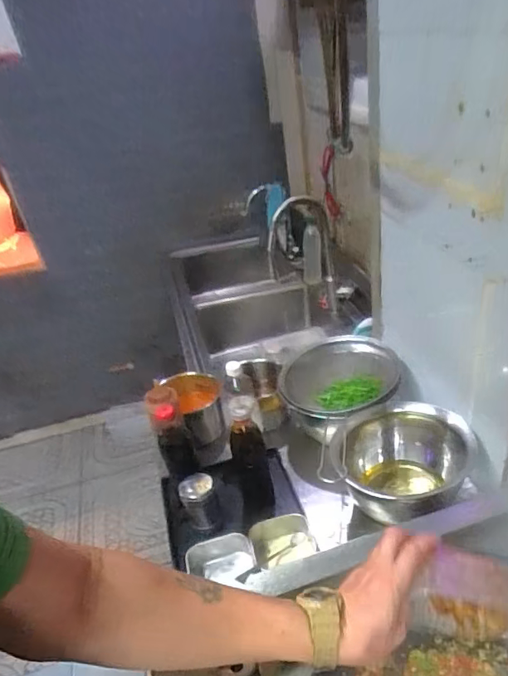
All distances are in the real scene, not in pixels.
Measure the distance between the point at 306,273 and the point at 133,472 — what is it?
1.161 meters

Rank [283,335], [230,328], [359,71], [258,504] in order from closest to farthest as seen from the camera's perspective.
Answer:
[258,504]
[359,71]
[283,335]
[230,328]

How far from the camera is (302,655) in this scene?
1.488 ft

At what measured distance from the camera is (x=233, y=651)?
1.463ft

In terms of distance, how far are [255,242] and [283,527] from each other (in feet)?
4.776

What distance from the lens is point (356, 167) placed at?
1.556 meters

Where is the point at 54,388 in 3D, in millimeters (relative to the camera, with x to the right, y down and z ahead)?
(-882, 257, 2448)

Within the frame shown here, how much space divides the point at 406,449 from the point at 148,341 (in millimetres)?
1714

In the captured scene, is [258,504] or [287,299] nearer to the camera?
[258,504]

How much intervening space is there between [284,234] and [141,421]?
109.4 cm

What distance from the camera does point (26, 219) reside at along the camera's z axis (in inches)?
94.95

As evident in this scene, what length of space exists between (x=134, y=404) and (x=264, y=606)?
2.057 meters

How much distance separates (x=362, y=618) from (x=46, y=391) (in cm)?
222.3

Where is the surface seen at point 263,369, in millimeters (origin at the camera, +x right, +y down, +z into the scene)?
(31, 88, 1290)

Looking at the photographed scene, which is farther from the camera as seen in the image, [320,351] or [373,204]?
[373,204]

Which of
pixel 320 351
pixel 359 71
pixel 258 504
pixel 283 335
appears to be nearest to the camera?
pixel 258 504

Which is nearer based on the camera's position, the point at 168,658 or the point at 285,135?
the point at 168,658

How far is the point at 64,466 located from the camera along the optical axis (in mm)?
2312

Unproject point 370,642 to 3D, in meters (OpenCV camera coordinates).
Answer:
(0.117, 0.309, 0.454)

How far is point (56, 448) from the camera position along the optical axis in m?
2.371

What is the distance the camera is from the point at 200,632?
441mm

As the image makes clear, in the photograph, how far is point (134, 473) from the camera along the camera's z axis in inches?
89.76

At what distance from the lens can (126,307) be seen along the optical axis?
2457 mm
